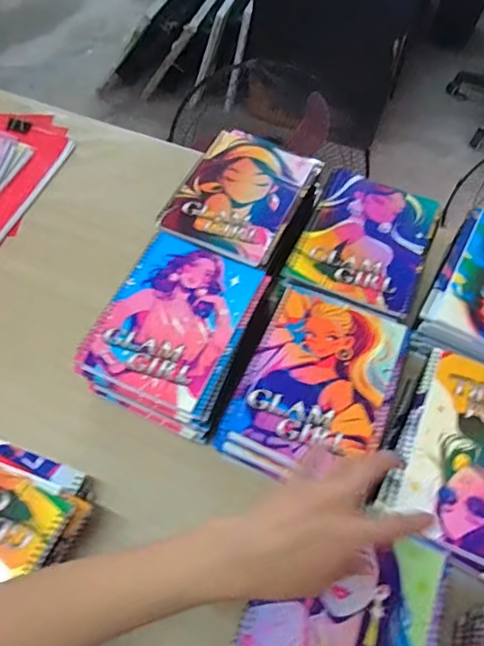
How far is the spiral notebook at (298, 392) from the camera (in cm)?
53.5
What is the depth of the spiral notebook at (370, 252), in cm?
63.8
